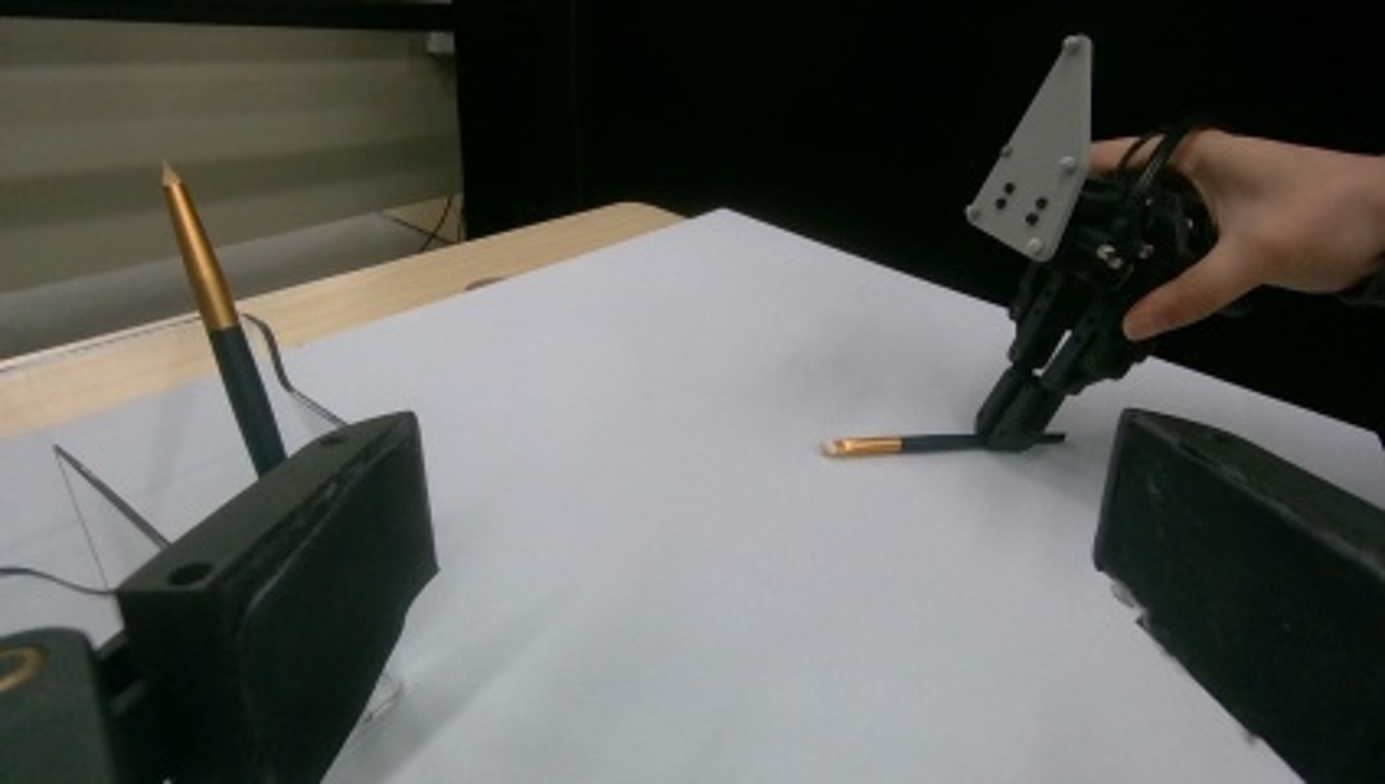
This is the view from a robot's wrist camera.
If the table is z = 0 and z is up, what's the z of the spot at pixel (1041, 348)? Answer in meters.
0.054 metres
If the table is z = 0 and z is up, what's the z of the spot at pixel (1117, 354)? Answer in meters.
0.072 metres
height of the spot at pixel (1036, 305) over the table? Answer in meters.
0.072 metres
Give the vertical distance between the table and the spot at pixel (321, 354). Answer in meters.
0.000 metres
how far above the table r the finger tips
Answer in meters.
0.131 metres
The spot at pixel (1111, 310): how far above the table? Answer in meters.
0.089 metres
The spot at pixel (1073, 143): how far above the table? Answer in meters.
0.155 metres
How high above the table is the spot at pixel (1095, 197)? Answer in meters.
0.136 metres
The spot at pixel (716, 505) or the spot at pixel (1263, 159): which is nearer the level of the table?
The spot at pixel (716, 505)
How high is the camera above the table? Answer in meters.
0.194 metres
